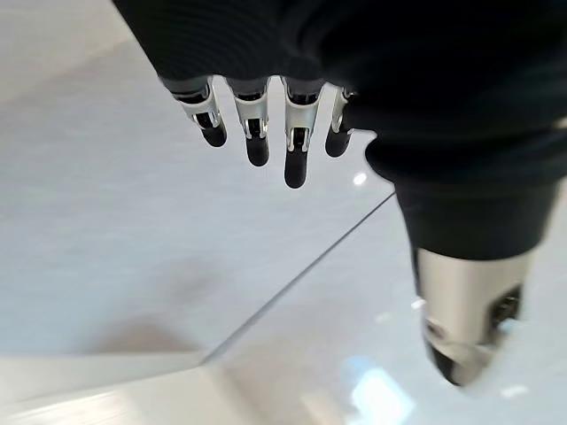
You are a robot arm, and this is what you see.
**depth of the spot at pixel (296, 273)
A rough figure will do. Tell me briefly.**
I'd estimate 26 inches.

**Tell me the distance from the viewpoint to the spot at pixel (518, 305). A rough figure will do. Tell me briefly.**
It's about 3 inches away.

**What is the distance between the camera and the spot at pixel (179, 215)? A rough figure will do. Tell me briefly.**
28 inches, roughly.

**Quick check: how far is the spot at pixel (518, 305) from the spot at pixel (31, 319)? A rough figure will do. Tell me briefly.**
Looks like 32 inches.

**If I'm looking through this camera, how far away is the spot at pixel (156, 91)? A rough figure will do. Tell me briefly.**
Somewhere near 35 inches.

